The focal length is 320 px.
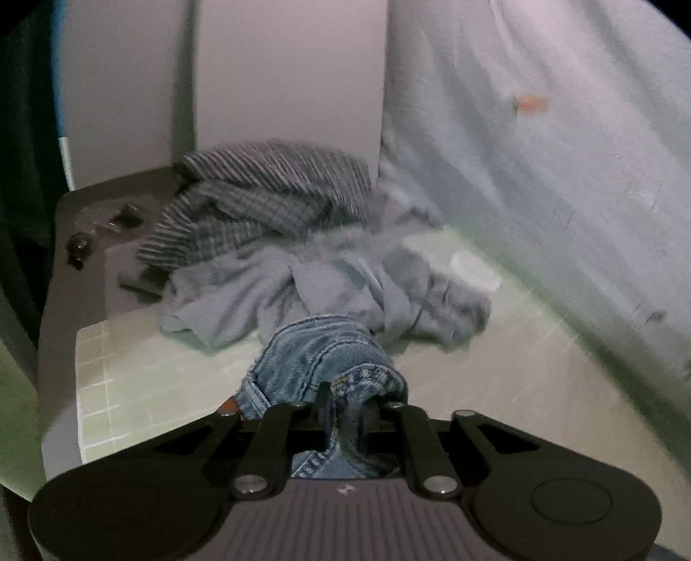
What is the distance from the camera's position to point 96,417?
23.9 centimetres

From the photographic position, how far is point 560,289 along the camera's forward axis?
0.44 m

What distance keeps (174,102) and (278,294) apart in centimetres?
42.6

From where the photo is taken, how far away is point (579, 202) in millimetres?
359

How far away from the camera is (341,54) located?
0.47 metres

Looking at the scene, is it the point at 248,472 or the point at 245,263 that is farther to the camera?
the point at 245,263

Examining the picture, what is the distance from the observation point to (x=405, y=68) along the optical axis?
0.51 metres

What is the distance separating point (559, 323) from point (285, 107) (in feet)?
1.97

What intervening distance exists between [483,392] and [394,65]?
622mm

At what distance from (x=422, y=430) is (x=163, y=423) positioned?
275mm

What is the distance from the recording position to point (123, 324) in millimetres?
331

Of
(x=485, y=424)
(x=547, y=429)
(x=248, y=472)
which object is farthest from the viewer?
(x=547, y=429)

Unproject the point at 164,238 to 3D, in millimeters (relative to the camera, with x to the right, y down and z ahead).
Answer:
(-215, -78, 335)

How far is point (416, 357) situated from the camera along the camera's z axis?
1.207 ft

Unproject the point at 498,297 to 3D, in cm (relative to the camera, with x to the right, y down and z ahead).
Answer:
(24.4, -1.0, 47.1)

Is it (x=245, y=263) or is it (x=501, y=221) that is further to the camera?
(x=501, y=221)

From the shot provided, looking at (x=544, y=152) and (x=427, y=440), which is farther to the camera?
(x=544, y=152)

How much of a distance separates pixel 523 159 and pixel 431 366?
348 millimetres

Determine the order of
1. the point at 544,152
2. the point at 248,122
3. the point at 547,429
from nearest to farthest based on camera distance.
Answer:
the point at 547,429 < the point at 544,152 < the point at 248,122

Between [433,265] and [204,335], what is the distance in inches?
14.24

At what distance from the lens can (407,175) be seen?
0.63 metres

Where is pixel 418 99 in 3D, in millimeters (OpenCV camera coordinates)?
(142, -394, 516)

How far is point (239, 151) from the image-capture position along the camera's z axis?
1.287ft
